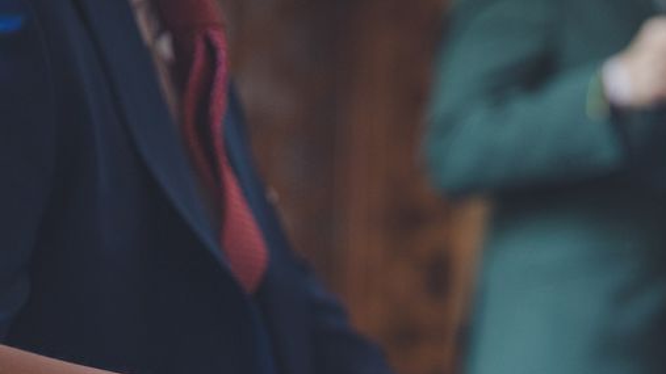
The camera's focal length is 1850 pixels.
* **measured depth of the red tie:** 1.89 m
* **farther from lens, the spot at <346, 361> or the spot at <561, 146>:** the spot at <561, 146>
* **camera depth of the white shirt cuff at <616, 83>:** 2.77 m
